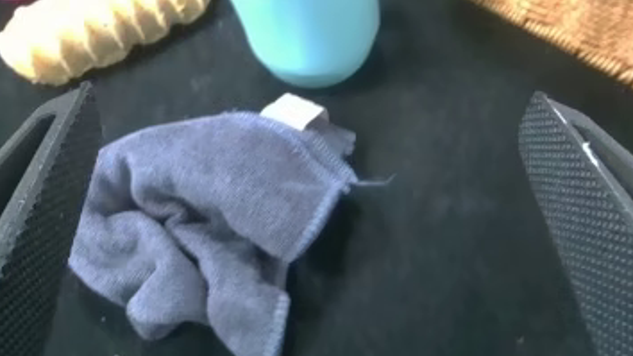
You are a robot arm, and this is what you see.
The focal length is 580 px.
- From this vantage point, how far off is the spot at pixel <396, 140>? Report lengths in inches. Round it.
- 12 in.
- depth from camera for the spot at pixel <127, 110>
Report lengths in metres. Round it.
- 0.35 m.
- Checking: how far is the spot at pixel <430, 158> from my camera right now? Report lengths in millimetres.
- 300 mm.
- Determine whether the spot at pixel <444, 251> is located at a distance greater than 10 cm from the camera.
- Yes.
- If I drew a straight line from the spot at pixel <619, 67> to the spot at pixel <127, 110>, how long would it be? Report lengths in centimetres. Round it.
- 27 cm.
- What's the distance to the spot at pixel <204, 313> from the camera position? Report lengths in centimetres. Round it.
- 26 cm.
